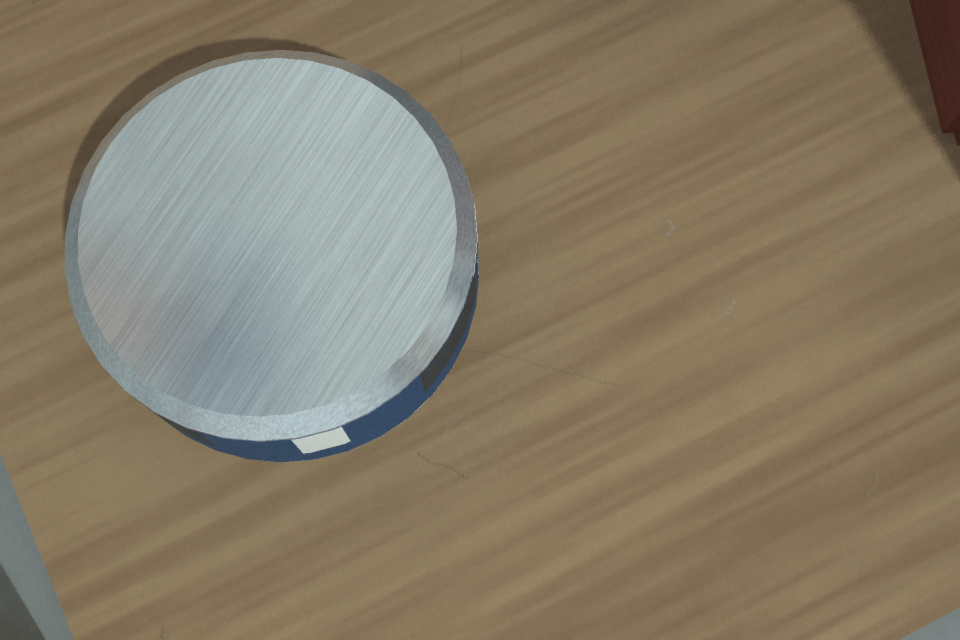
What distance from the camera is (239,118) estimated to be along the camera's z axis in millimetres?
258

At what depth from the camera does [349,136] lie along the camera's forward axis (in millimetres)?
256

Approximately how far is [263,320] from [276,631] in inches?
2.70

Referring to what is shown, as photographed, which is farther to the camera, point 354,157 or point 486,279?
point 486,279

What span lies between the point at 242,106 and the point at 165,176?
0.022m

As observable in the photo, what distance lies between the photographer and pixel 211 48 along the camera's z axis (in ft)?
0.987

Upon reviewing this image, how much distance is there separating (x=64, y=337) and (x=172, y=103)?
6.2 cm

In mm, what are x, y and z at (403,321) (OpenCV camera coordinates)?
(-15, 0, 245)

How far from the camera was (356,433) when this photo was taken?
0.841 ft

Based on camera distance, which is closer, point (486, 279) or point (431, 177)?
point (431, 177)

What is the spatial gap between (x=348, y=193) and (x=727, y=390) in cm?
9.5

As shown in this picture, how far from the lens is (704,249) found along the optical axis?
0.286 m

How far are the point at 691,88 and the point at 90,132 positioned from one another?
0.144 meters

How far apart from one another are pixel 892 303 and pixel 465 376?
0.323 feet

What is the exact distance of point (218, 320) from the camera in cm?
24.6

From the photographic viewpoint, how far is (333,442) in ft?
0.840

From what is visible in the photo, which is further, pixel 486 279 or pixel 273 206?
pixel 486 279

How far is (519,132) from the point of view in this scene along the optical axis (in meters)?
0.294

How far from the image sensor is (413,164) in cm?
25.4

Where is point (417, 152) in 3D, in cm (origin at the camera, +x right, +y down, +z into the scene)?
(-1.3, -3.5, 25.5)

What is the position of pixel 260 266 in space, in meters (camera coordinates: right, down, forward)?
(-0.044, -0.011, 0.249)
